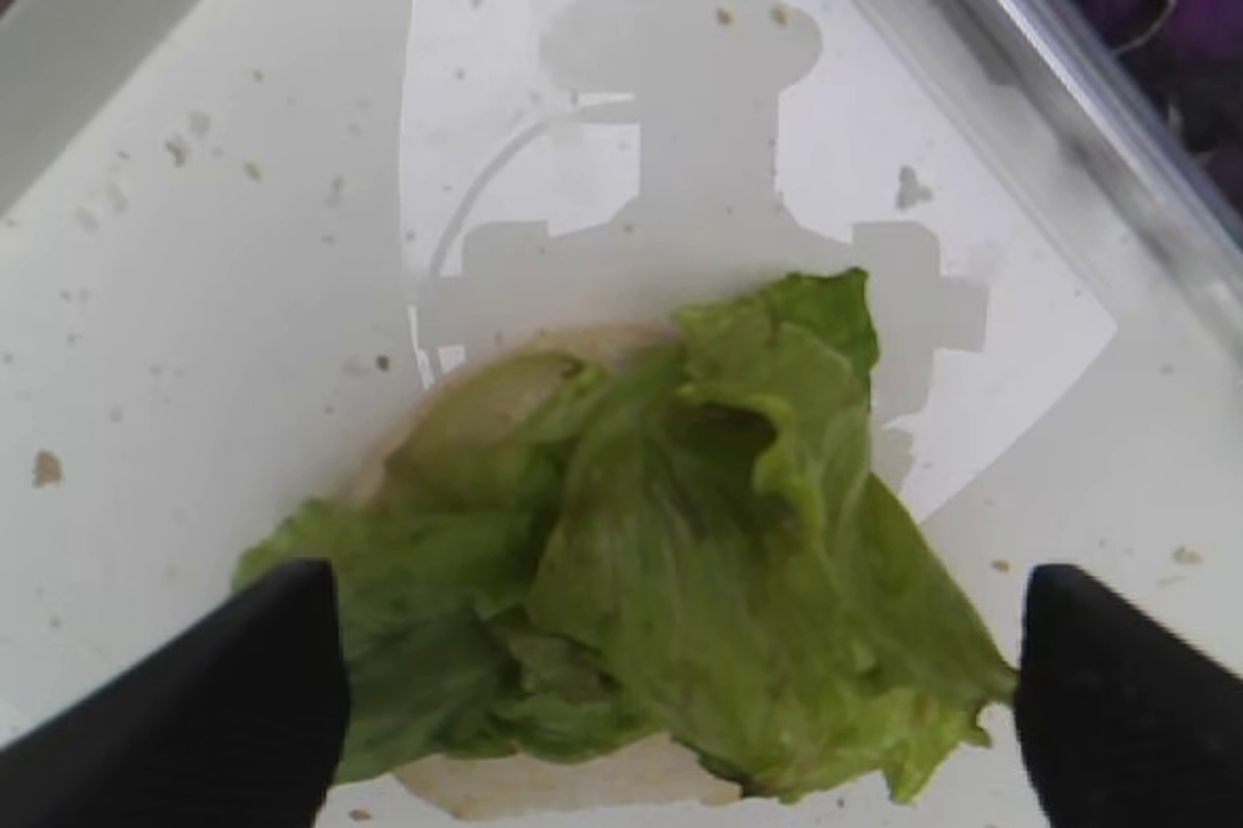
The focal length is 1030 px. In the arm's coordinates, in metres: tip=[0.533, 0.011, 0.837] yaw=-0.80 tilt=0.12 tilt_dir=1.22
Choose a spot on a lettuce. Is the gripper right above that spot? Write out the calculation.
Lettuce: at (678, 541)
Spot straight below the gripper: (688, 570)
Offset right in the image ~ -0.001 m
Offset up in the image ~ 0.004 m
Image right, in the arm's axes = (cos(yaw), sin(yaw)) = (cos(-0.80), sin(-0.80)) = (0.697, -0.717)
Image up, in the arm's axes = (-sin(yaw), cos(yaw)) = (0.717, 0.697)
Move = offset right * image right + offset up * image up = -0.001 * (0.697, -0.717) + 0.004 * (0.717, 0.697) = (0.002, 0.004) m
Goal = tip + move = (0.533, 0.011) + (0.002, 0.004) = (0.535, 0.015) m
Distance to move = sqrt(0.002**2 + 0.004**2) = 0.004 m
Lined up (within 0.02 m)? 0.004 < 0.02, so yes
